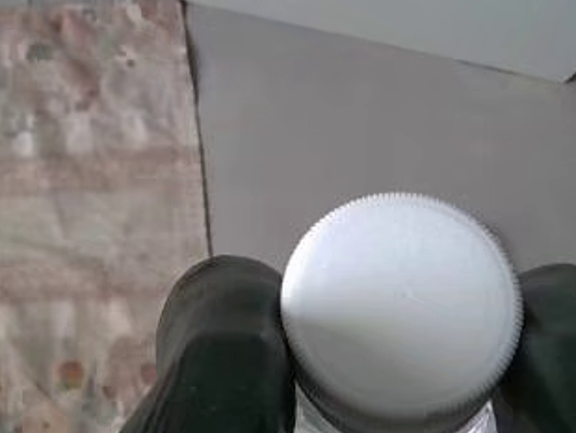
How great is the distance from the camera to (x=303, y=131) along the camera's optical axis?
0.659m

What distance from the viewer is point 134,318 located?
67.5 centimetres

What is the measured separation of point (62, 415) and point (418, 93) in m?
0.427

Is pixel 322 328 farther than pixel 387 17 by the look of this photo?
No

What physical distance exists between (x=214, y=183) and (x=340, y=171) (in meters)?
0.112

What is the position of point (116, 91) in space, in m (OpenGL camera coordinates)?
(-0.152, 0.109, -0.684)

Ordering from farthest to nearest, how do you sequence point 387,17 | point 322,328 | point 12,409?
point 12,409 → point 387,17 → point 322,328

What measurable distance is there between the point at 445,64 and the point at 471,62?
0.022 m

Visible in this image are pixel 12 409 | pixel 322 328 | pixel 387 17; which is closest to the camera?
pixel 322 328

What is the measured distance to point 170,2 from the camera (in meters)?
0.678

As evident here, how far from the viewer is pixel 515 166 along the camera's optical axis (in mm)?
631

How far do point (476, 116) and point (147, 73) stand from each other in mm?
290

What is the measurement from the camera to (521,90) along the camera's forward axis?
0.633 m

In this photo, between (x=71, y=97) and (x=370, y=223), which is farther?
(x=71, y=97)

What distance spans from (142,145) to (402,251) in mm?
620

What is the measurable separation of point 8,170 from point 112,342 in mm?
183

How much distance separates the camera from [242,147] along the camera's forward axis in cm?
66.7

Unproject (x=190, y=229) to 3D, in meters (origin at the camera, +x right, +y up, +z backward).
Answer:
(-0.086, -0.012, -0.671)

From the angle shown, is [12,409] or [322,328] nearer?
[322,328]

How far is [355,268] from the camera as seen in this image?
8.0cm

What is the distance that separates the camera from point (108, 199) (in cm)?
68.2

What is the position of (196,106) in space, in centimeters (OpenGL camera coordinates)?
(-8.1, 9.5, -67.4)

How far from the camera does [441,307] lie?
3.05 inches
